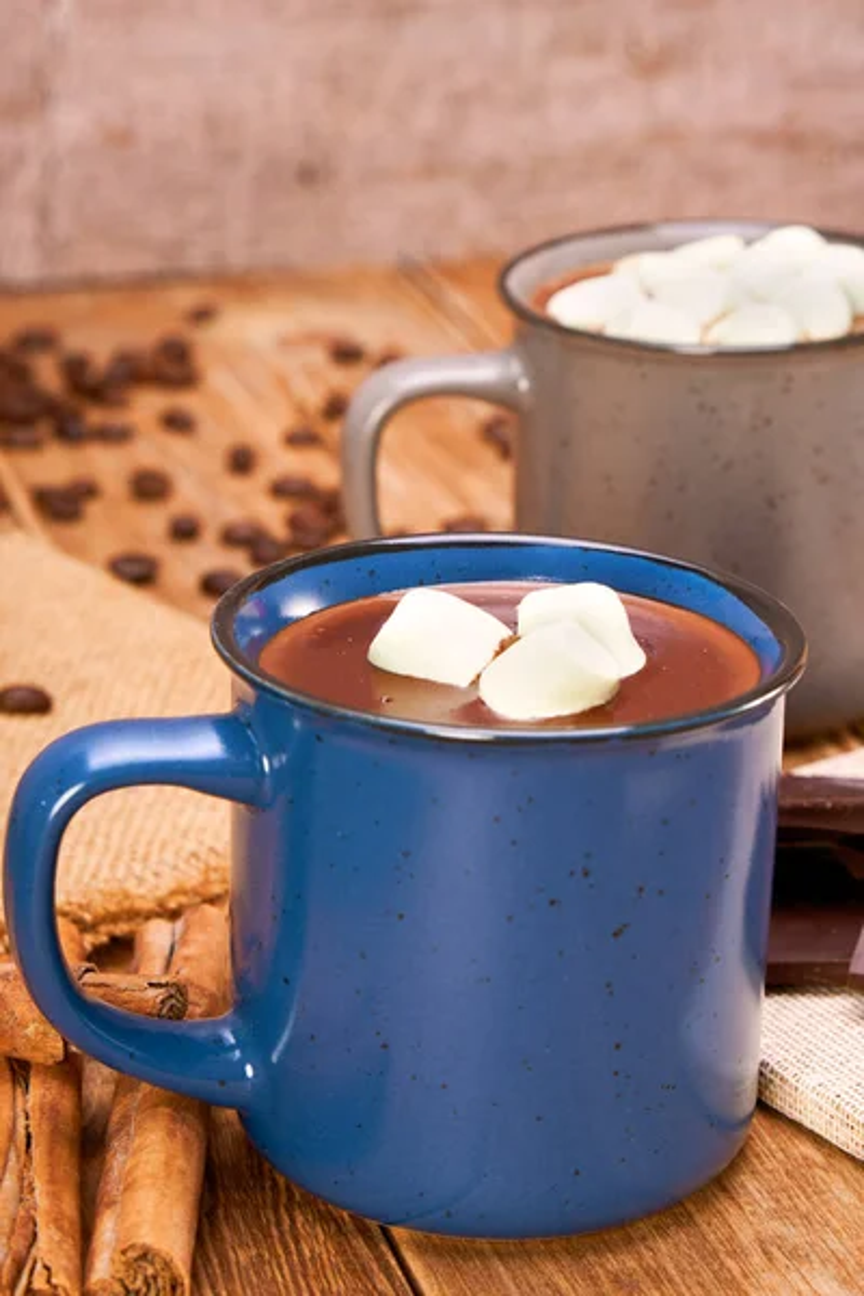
**Question:** What's the z-distance of the white marshmallow at (x=437, y=638) from the camera in centimetres? Roughly is fine. Leave out the unit.
**Answer:** 48

**Question:** camera to the mug rim at (x=513, y=735) distance pls
In centimetres, please. Roughly is fine. Leave out the unit.
**Answer:** 45

**Question:** Is the gray mug handle at (x=402, y=392) nearer than 90 centimetres to the camera or not? True or false?
**Answer:** true

**Question:** Depth reading at point (x=452, y=545) in centimetres? Roughly is fine. Leave out the unit.
**Answer:** 52

**Question:** If you stretched a string from the white marshmallow at (x=437, y=638) straight to the mug rim at (x=513, y=735), how long would it be in centimetres? Roughly is fine. Leave out the unit.
**Answer:** 4

